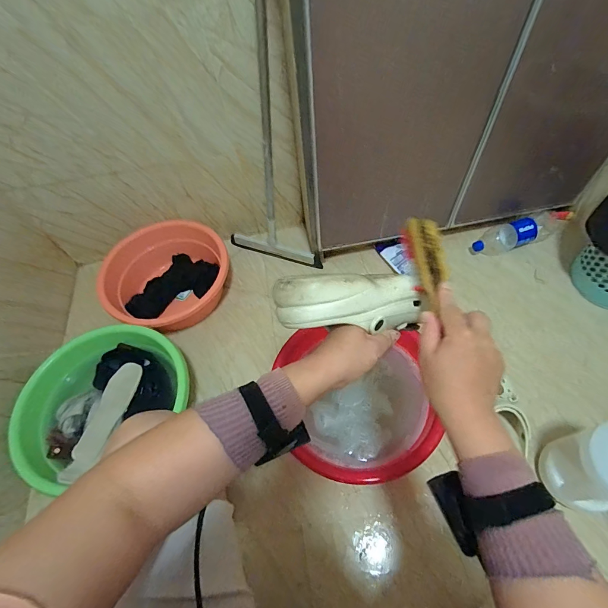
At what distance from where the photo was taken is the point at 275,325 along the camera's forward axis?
36.95 inches

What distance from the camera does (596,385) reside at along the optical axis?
0.758 m

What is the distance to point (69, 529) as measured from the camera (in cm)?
23.4

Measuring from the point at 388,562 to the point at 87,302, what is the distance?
3.460ft

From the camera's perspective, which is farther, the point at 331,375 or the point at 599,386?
the point at 599,386

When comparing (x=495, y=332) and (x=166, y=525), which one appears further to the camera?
(x=495, y=332)

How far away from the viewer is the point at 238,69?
741 mm

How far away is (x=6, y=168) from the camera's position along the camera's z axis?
0.864 metres

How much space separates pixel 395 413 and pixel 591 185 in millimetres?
832

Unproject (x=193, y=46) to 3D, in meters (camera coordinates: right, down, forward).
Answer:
(-0.213, -0.500, 0.704)

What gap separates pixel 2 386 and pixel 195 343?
411 millimetres

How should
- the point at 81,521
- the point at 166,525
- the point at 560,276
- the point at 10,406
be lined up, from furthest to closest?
the point at 560,276 > the point at 10,406 > the point at 166,525 > the point at 81,521

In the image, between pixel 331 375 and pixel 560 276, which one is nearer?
pixel 331 375

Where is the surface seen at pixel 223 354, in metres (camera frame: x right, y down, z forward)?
(-0.219, 0.143, 0.944)

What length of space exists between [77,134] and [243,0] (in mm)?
461

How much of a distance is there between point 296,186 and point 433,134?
0.407 meters

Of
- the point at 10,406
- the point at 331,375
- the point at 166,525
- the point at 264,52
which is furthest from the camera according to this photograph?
the point at 10,406

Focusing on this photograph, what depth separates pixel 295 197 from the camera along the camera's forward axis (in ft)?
3.455

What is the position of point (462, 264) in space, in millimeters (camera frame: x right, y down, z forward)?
(451, -108, 954)

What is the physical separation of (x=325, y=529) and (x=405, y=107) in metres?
0.885

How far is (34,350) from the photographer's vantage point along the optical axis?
0.862 metres

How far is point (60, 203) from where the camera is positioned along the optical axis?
3.048 ft

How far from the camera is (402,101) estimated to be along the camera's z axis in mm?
714
